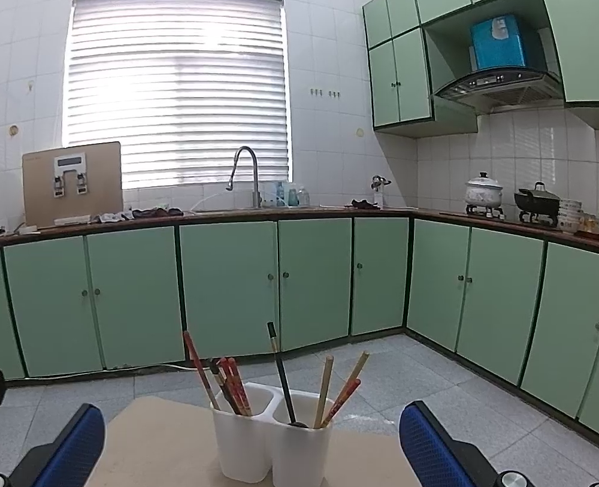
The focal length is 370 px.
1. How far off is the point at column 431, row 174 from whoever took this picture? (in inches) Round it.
About 108 in.
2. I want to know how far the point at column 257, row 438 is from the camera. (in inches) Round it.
Estimated at 16 in.
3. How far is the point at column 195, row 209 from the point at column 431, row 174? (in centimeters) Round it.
Around 179 cm, point to point.
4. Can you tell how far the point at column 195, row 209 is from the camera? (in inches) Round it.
87 in.
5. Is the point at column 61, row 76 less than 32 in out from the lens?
nope
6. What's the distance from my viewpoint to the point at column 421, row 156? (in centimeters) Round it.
Roughly 283 cm.
